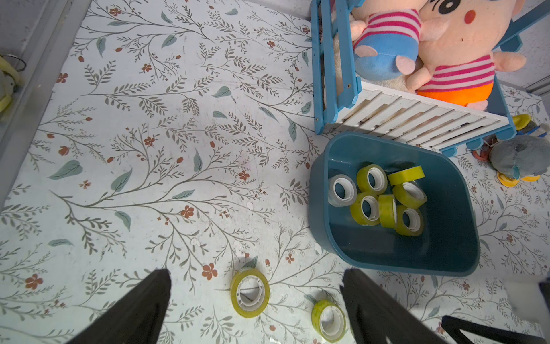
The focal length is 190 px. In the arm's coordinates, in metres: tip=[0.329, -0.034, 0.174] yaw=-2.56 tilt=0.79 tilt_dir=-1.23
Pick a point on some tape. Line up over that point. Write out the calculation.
Tape: at (249, 288)
Going straight down, the gripper lands at: (231, 250)
Error right in the image ≈ 0.024 m
Error up in the image ≈ -0.043 m
Image right, in the arm's axes = (cos(yaw), sin(yaw)) = (cos(-2.56), sin(-2.56)) = (-0.836, -0.549)
Image up, in the arm's axes = (-sin(yaw), cos(yaw)) = (0.549, -0.836)
Move = error right * image right + error up * image up = 0.024 * (-0.836, -0.549) + (-0.043) * (0.549, -0.836) = (-0.044, 0.023) m
Target = tip + move = (0.329, -0.034) + (-0.044, 0.023) = (0.285, -0.011) m
Distance to move = sqrt((-0.044)^2 + 0.023^2) = 0.050 m
Lined up before the move (within 0.02 m)? 0.050 >= 0.02, so no
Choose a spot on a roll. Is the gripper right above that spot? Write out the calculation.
Roll: at (341, 179)
Going straight down, the gripper lands at: (231, 250)
Error right in the image ≈ 0.169 m
Error up in the image ≈ 0.096 m
Image right, in the arm's axes = (cos(yaw), sin(yaw)) = (cos(-2.56), sin(-2.56)) = (-0.836, -0.549)
Image up, in the arm's axes = (-sin(yaw), cos(yaw)) = (0.549, -0.836)
Move = error right * image right + error up * image up = 0.169 * (-0.836, -0.549) + 0.096 * (0.549, -0.836) = (-0.089, -0.173) m
Target = tip + move = (0.329, -0.034) + (-0.089, -0.173) = (0.240, -0.207) m
Distance to move = sqrt((-0.089)^2 + (-0.173)^2) = 0.195 m
Lined up (within 0.02 m)? 0.195 >= 0.02, so no
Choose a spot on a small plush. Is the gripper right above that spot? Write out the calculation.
Small plush: at (455, 76)
Going straight down, the gripper lands at: (231, 250)
Error right in the image ≈ 0.325 m
Error up in the image ≈ 0.235 m
Image right, in the arm's axes = (cos(yaw), sin(yaw)) = (cos(-2.56), sin(-2.56)) = (-0.836, -0.549)
Image up, in the arm's axes = (-sin(yaw), cos(yaw)) = (0.549, -0.836)
Move = error right * image right + error up * image up = 0.325 * (-0.836, -0.549) + 0.235 * (0.549, -0.836) = (-0.143, -0.375) m
Target = tip + move = (0.329, -0.034) + (-0.143, -0.375) = (0.186, -0.409) m
Distance to move = sqrt((-0.143)^2 + (-0.375)^2) = 0.401 m
Lined up (within 0.02 m)? 0.401 >= 0.02, so no
